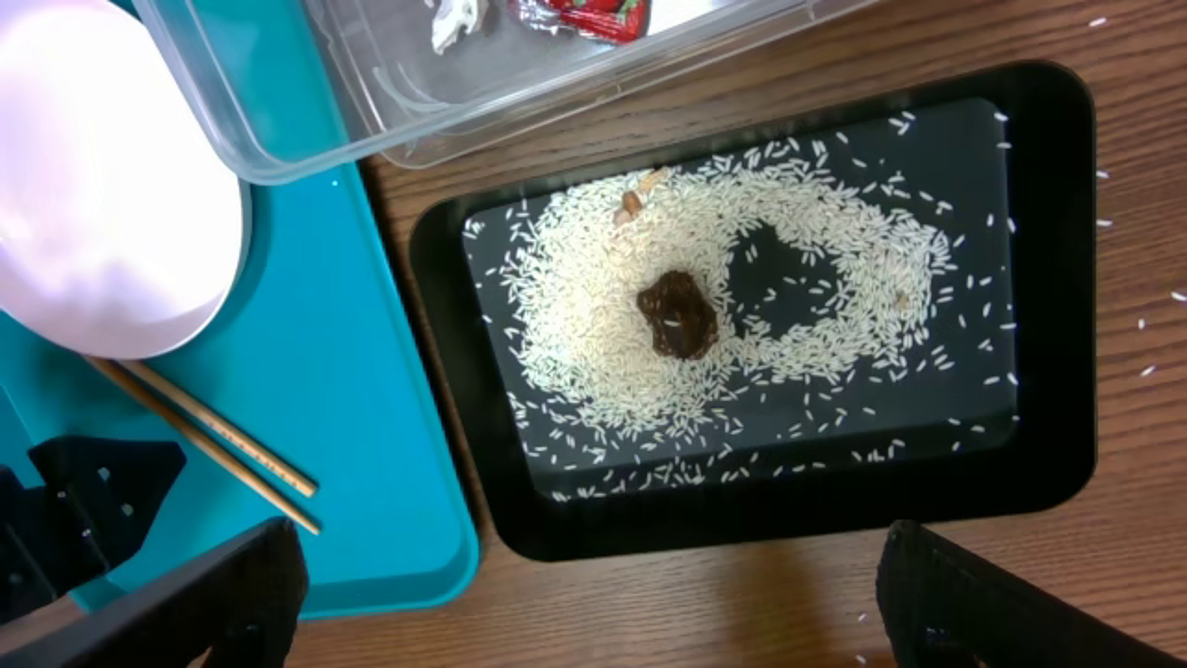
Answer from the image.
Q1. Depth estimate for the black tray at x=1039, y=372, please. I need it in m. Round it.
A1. I'd say 0.27 m.

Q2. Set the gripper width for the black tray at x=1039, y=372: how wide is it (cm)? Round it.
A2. roughly 20 cm

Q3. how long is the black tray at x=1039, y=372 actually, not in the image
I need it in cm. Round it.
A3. Estimated 29 cm.

